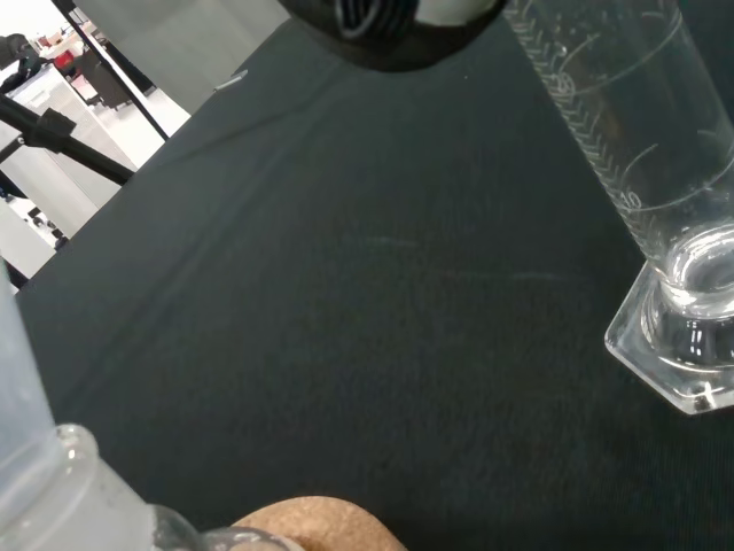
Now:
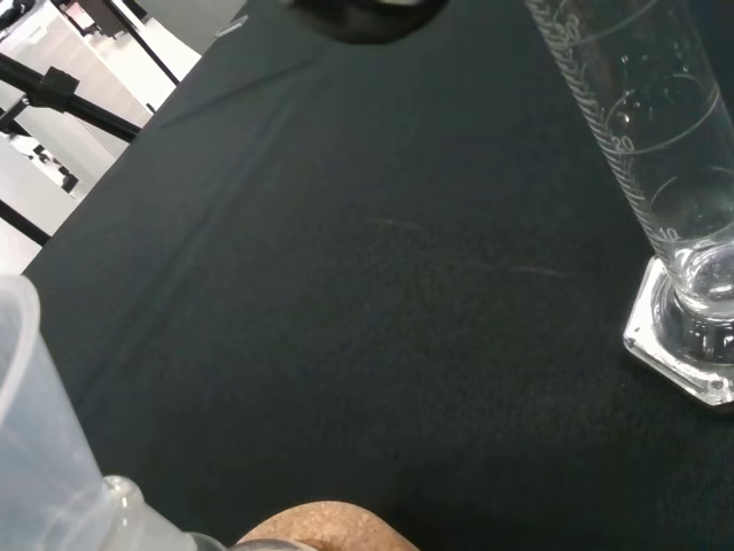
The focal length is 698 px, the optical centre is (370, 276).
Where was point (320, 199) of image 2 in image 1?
[313, 223]
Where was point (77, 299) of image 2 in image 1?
[56, 329]
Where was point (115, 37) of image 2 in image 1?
[117, 108]
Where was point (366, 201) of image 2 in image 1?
[359, 223]
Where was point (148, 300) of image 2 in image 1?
[130, 326]
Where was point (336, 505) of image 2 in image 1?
[317, 499]
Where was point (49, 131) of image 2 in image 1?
[44, 192]
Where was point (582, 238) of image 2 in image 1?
[583, 243]
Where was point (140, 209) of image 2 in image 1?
[128, 243]
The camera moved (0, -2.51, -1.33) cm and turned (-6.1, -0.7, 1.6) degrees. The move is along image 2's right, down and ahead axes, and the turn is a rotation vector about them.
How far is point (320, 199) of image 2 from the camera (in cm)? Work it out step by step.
In image 1: (313, 223)
Lens distortion: small
Without the rotation = (313, 223) rotated by (6.1, 0.7, -1.6) degrees = (318, 149)
Disparity in y = 149 − 199 = -50 px
Pixels from centre = 149 − 276 = -127 px
Depth = (focal length × move down − pixels from centre × move ahead) / disparity = (698 × (-2.51) − (-127) × (-1.33)) / (-50) = (-1751.98 − 168.91) / (-50) = -1920.89 / (-50) = 38.4 cm
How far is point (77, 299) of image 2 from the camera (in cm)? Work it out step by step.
In image 1: (56, 329)
Lens distortion: small
Without the rotation = (56, 329) rotated by (6.1, 0.7, -1.6) degrees = (68, 263)
Disparity in y = 263 − 299 = -36 px
Pixels from centre = 263 − 276 = -13 px
Depth = (focal length × move down − pixels from centre × move ahead) / disparity = (698 × (-2.51) − (-13) × (-1.33)) / (-36) = (-1751.98 − 17.29) / (-36) = -1769.27 / (-36) = 49.1 cm
